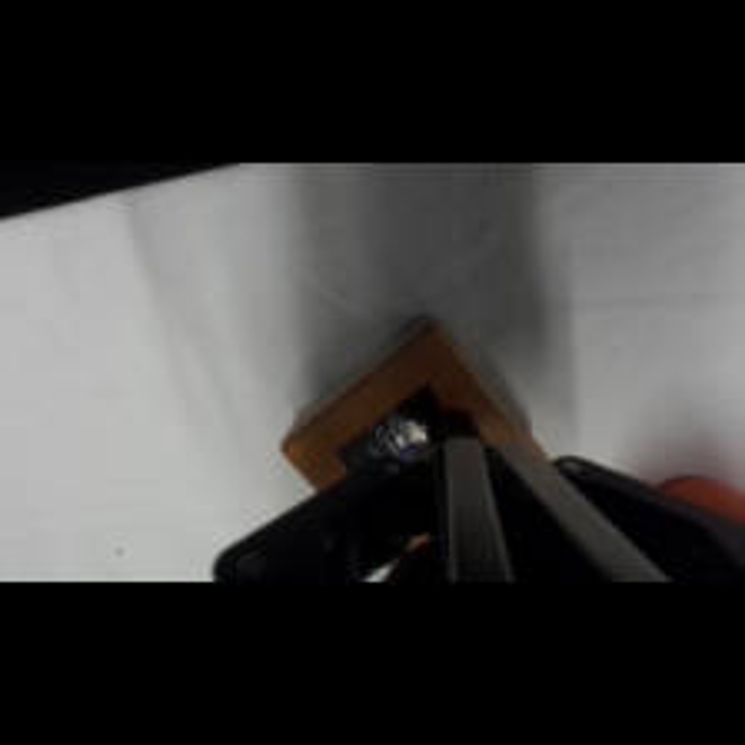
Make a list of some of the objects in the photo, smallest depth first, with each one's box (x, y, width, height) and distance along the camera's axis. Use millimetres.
- brown box: [283, 319, 262, 170]; 163 mm
- orange round object: [659, 476, 86, 46]; 186 mm

